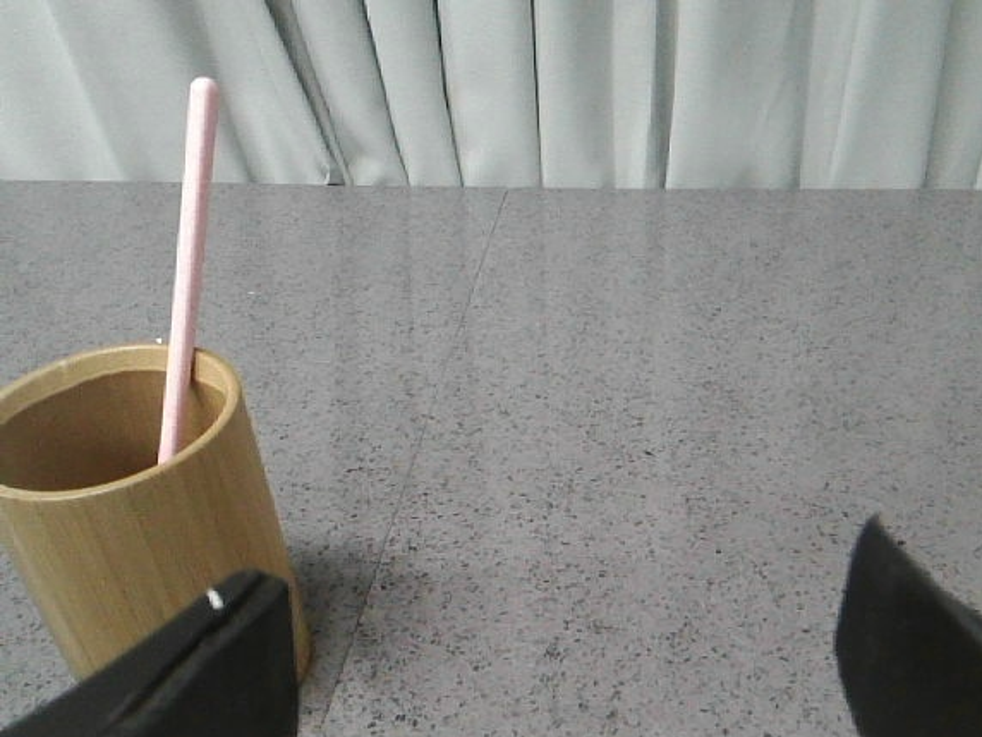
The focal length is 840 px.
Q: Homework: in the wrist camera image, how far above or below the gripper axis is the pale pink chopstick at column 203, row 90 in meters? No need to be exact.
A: In gripper coordinates, the vertical delta from the gripper's pointing axis to the pale pink chopstick at column 203, row 90 is 0.07 m up.
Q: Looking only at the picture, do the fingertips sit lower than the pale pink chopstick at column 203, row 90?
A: Yes.
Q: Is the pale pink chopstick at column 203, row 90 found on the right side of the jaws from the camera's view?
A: No.
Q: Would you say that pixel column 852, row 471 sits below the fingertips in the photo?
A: No.
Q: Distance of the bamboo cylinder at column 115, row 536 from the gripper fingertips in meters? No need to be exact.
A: The Euclidean distance from the gripper fingertips to the bamboo cylinder at column 115, row 536 is 0.18 m.
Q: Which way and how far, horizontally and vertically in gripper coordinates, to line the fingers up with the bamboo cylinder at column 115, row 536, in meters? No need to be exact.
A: The alignment correction needed for the bamboo cylinder at column 115, row 536 in the end effector's frame is 0.13 m left and 0.05 m down.
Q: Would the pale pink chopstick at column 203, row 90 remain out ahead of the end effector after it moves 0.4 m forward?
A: No.
